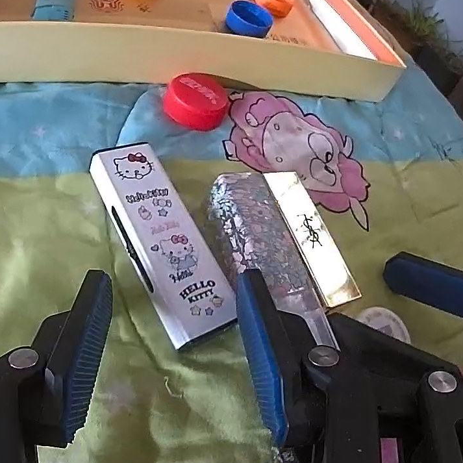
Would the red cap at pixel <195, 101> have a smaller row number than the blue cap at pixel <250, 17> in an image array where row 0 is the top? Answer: no
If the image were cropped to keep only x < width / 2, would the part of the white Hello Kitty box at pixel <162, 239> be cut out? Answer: no
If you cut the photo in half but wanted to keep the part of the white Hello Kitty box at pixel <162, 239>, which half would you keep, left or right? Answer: left
